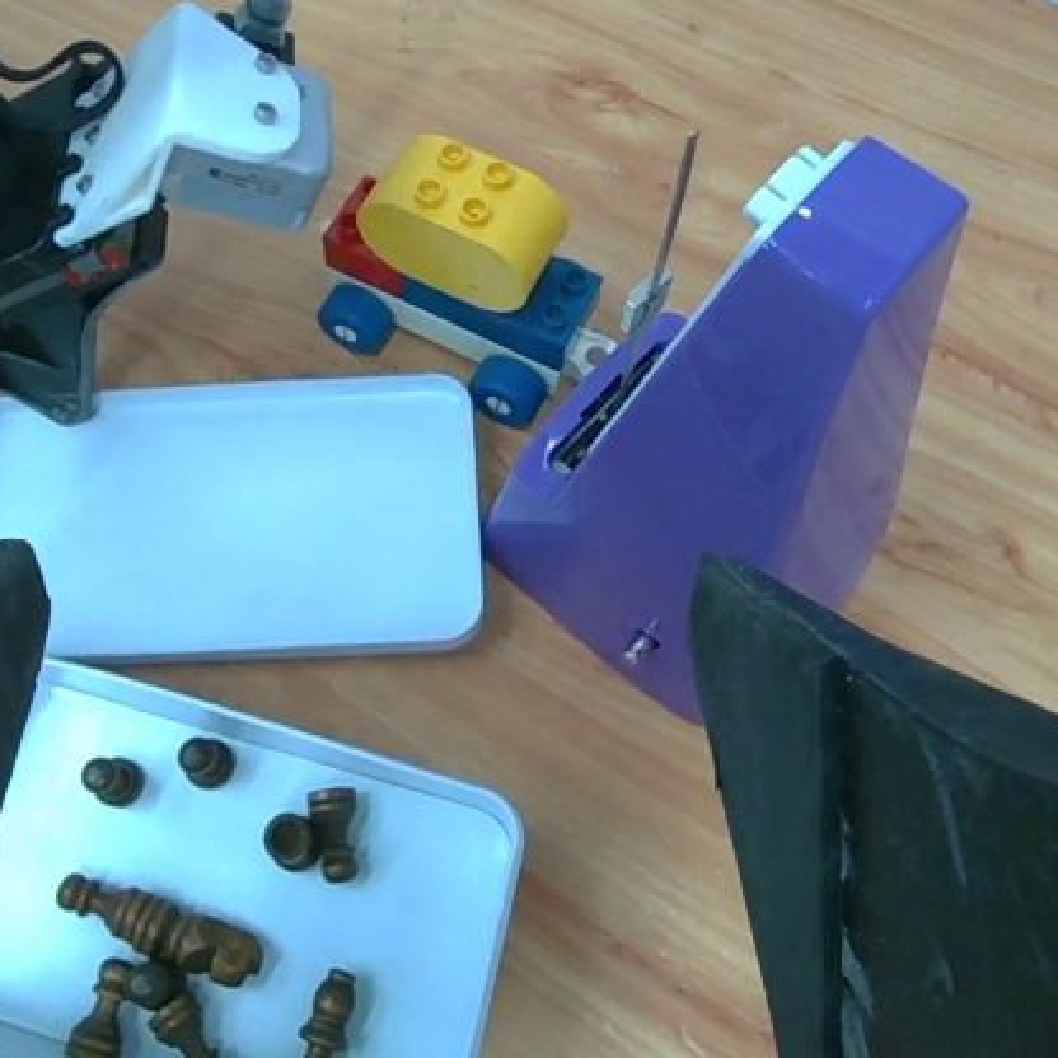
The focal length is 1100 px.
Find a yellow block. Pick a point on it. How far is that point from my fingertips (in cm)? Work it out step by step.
Where the fingertips would meet: pixel (362, 573), depth ≈ 14.9 cm
Yellow block: pixel (459, 217), depth ≈ 34.3 cm
Forward = object depth - fingertip depth = 34.3 - 14.9 = 19.4 cm
Right of the fingertips ≈ 2.2 cm
Down from the fingertips ≈ -8.8 cm
Straight-line distance = sqrt(forward^2 + right^2 + down^2) = sqrt(19.4^2 + 2.2^2 + (-8.8)^2) = 21.4 cm
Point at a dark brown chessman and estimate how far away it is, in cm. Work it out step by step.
Location: (197, 942)
Edges: (58, 890), (257, 968)
Size in pixels = sqrt((257 - 58)^2 + (968 - 890)^2) = 214 px
Actual size ≈ 6.6 cm
Distance from the camera = focal length * actual size / size in pixels = 1100 * 6.6 / 214 = 33.9 cm
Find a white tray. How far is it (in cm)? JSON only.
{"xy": [247, 517], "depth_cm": 39.1}
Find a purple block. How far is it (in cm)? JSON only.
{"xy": [743, 466], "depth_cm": 24.9}
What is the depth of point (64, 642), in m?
0.373
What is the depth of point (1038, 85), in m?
0.468
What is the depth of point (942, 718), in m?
0.085
